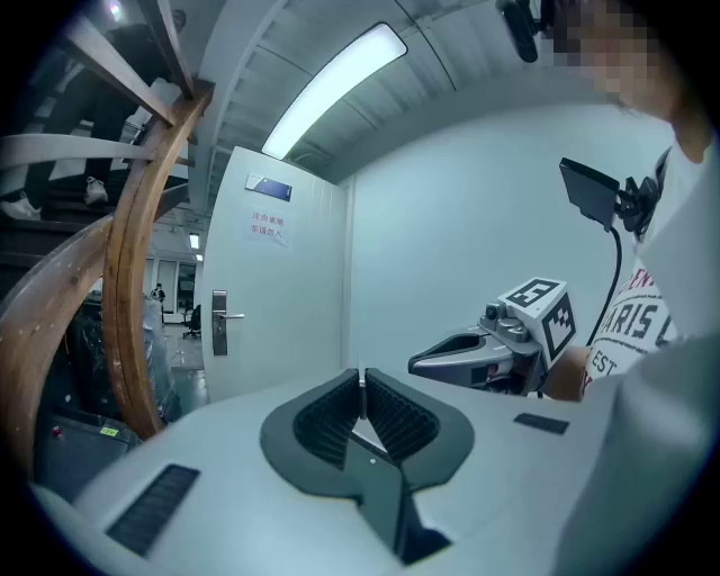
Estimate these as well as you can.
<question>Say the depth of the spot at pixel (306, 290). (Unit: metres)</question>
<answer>1.071</answer>
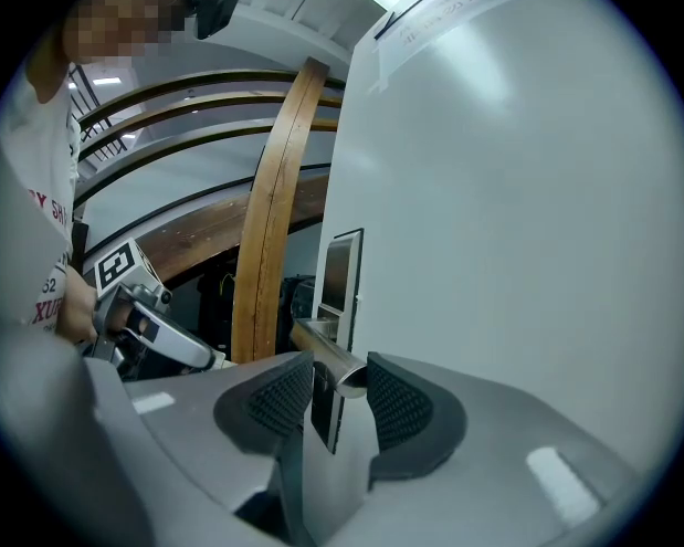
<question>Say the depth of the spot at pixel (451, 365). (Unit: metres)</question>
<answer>0.094</answer>
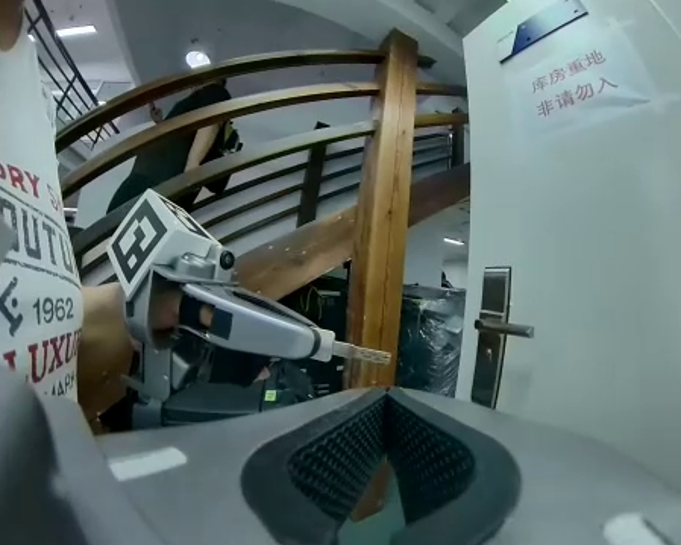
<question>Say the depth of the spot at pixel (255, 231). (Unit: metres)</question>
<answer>2.159</answer>
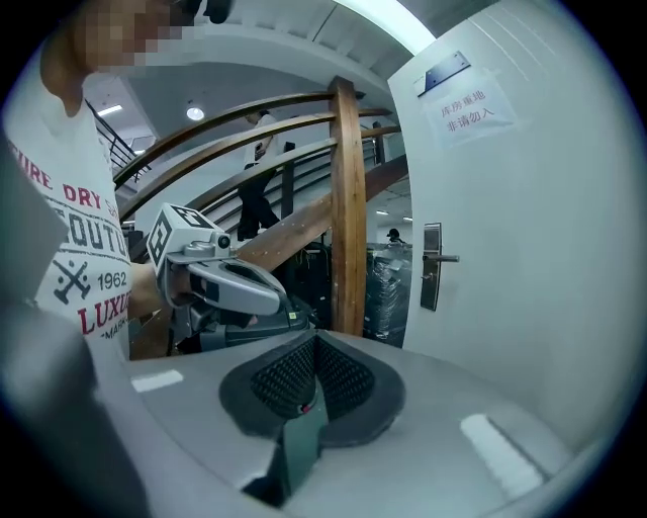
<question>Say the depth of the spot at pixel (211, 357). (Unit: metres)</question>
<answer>0.051</answer>
